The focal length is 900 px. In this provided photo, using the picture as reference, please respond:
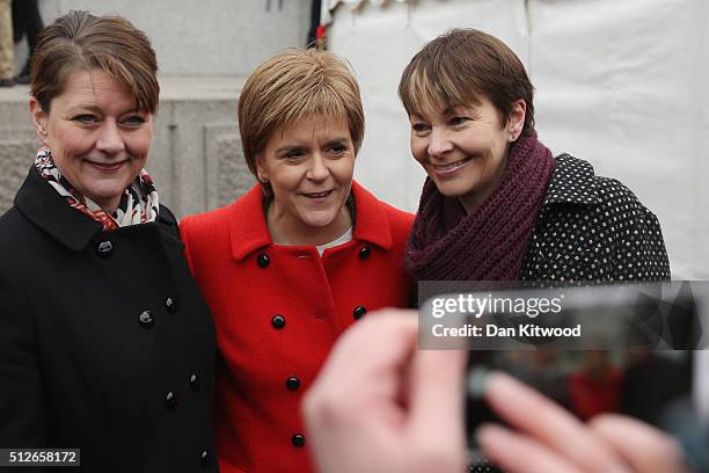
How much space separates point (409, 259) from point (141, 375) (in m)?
0.66

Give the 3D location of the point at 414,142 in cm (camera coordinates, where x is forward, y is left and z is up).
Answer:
(214, -14, 22)

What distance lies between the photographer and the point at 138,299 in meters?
1.90

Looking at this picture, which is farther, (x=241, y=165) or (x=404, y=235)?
(x=241, y=165)

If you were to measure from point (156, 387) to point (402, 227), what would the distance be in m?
0.77

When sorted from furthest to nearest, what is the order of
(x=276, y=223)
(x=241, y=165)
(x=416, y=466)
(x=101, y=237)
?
1. (x=241, y=165)
2. (x=276, y=223)
3. (x=101, y=237)
4. (x=416, y=466)

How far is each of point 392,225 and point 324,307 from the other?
30 cm

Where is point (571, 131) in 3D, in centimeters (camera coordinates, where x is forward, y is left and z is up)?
(384, -92, 45)

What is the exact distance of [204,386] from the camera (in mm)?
2016

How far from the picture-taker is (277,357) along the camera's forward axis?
209cm

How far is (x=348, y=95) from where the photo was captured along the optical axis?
6.98 feet

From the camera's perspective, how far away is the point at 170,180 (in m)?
5.80

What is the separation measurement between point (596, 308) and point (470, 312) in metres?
0.09

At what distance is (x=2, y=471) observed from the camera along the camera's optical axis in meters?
1.65

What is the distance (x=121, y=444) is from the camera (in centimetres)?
180

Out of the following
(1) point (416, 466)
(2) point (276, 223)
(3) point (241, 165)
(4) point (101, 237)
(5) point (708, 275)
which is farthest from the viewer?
(3) point (241, 165)

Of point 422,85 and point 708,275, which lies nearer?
point 422,85

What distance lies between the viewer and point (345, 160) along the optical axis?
2133mm

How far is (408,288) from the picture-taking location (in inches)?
87.4

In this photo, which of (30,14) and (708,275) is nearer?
(708,275)

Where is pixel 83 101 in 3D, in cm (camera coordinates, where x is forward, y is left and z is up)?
(188, 56, 28)

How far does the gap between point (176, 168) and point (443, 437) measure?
214 inches

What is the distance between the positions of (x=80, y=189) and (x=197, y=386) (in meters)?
0.50
